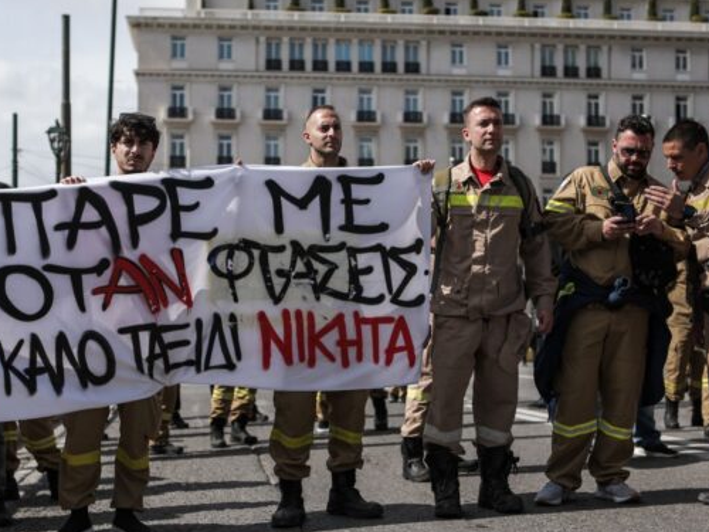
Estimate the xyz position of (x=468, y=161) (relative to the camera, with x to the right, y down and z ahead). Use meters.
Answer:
(0.60, -0.55, 5.76)

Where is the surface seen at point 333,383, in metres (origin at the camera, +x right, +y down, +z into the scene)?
(-0.11, 0.60, 5.55)

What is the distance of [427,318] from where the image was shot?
18.8ft

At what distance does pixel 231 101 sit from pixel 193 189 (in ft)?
205

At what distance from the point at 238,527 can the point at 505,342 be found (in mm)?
1649

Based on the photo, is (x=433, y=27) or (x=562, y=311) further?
(x=433, y=27)

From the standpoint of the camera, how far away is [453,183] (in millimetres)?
5730

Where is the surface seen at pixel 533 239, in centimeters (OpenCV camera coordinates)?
(94, -14, 577)

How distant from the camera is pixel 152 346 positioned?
5386 millimetres

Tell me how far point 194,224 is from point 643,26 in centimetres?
7021

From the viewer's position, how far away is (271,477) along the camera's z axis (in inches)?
280

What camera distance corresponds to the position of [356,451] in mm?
5581

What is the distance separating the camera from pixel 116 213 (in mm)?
5421

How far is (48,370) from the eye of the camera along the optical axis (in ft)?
17.2

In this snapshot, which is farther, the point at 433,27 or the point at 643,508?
the point at 433,27

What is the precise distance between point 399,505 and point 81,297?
203cm

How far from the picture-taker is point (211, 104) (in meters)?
66.5

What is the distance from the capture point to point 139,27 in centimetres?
6583

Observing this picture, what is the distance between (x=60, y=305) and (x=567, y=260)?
8.97 feet

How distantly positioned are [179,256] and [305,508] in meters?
1.51

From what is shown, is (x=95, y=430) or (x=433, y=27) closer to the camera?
(x=95, y=430)

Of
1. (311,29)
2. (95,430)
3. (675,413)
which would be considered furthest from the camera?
(311,29)

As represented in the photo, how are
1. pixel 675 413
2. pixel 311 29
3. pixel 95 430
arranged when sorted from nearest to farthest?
pixel 95 430 → pixel 675 413 → pixel 311 29
